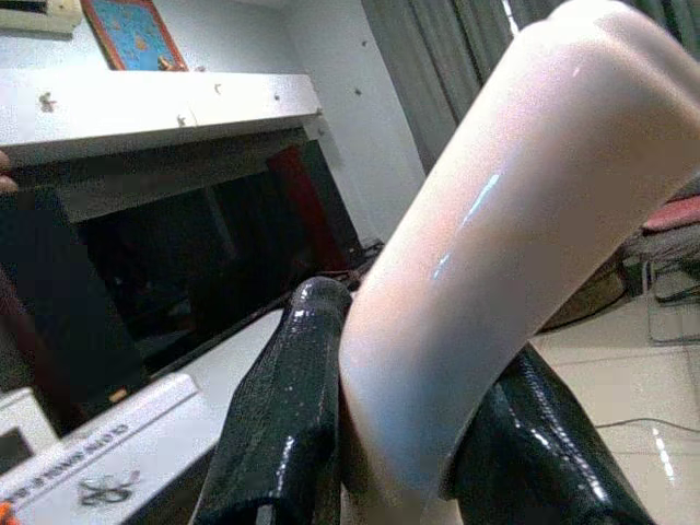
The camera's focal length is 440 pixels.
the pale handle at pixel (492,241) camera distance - 57 mm
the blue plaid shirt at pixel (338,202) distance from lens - not in frame
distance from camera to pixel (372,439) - 63 mm
